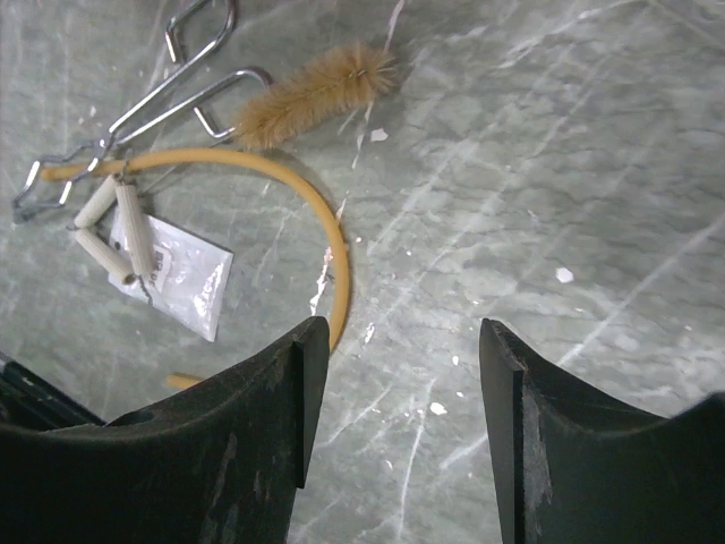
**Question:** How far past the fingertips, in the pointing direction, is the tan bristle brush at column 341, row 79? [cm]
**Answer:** About 12.7 cm.

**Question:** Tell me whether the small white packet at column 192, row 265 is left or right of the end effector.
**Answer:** Left.

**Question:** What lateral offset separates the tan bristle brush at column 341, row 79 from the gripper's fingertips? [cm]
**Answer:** Left: 3.1 cm.

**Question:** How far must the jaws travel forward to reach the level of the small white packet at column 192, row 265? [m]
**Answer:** About 0.112 m.

